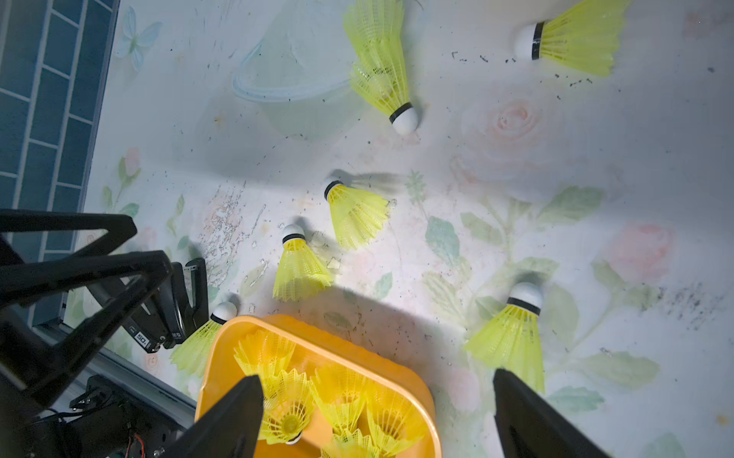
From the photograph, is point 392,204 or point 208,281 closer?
point 392,204

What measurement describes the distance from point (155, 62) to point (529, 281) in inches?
24.39

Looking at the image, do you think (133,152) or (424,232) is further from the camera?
(133,152)

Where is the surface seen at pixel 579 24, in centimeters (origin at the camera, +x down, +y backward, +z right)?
(-16.5, -21.5, 17.6)

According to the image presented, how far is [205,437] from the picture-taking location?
6.5cm

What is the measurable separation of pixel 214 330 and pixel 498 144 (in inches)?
15.02

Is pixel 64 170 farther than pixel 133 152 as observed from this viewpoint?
Yes

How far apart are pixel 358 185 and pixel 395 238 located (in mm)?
73

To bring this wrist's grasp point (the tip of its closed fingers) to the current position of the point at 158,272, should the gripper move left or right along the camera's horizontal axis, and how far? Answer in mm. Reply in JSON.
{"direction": "left", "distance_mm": 115}

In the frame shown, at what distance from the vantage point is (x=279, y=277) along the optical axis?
29.3 cm

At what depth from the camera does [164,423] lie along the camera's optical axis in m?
0.37

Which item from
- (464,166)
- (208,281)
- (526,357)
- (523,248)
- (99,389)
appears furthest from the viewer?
(99,389)

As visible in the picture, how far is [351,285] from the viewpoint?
0.30m

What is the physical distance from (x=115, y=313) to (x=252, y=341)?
7.11 inches

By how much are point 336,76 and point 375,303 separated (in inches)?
10.29

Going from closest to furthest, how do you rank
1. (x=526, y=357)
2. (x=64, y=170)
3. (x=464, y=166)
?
(x=526, y=357) → (x=464, y=166) → (x=64, y=170)

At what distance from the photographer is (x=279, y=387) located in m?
0.28

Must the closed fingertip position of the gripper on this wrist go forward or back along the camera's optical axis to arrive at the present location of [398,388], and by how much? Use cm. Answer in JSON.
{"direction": "forward", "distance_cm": 11.3}

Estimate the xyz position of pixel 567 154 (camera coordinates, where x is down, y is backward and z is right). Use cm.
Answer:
(-7.1, -23.9, 18.5)

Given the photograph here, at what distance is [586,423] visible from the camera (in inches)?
8.82

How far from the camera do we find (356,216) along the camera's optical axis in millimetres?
282

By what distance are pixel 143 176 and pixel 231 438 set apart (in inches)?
19.65

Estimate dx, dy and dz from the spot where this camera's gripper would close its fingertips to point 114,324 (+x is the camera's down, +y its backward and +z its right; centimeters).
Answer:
(-1.0, -3.0, -12.4)

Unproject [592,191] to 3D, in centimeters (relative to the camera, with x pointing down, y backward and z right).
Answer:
(-3.8, -23.2, 20.2)

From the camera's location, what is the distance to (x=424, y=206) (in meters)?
0.28

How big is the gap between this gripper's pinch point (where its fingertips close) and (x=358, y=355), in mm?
170

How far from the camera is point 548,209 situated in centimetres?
24.2
